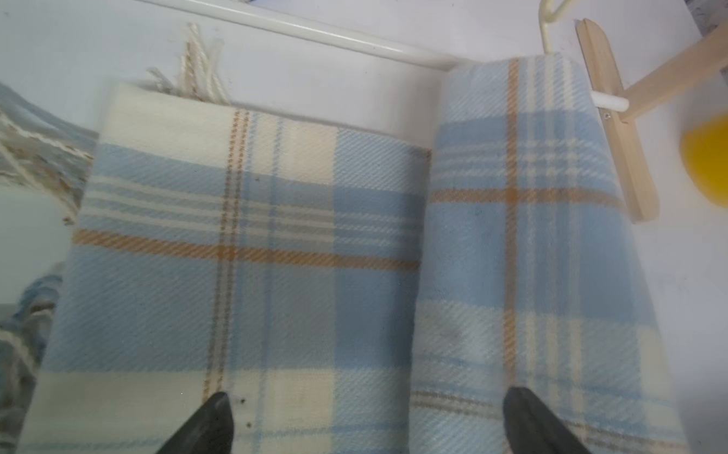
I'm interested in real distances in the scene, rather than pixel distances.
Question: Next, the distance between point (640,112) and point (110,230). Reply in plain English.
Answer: My estimate is 44.1 centimetres.

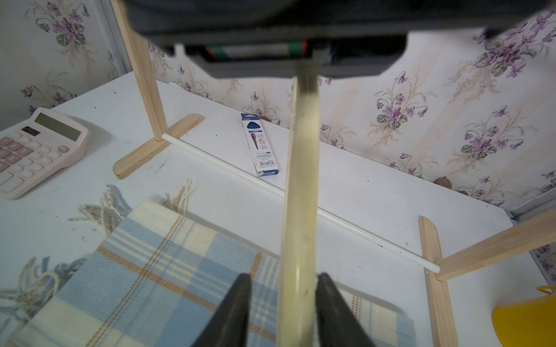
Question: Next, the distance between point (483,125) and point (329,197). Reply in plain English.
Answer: My estimate is 38.8 centimetres.

